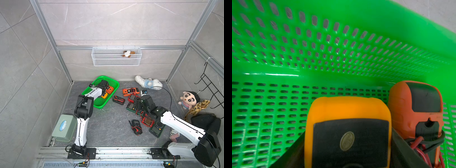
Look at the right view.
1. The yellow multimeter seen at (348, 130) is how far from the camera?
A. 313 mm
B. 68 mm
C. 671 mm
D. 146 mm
B. 68 mm
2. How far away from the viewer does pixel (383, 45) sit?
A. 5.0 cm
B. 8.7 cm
B. 8.7 cm
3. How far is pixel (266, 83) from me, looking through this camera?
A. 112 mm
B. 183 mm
A. 112 mm
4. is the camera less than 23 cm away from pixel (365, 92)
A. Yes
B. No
A. Yes
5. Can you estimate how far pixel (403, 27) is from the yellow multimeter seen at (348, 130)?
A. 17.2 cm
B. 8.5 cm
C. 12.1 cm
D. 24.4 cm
B. 8.5 cm
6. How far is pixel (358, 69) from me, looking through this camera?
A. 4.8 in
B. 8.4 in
A. 4.8 in
